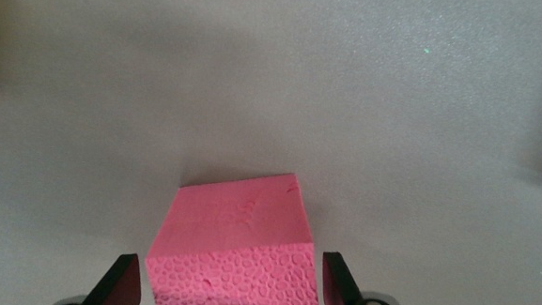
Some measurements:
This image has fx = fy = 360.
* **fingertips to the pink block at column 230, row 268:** 0.04 metres.
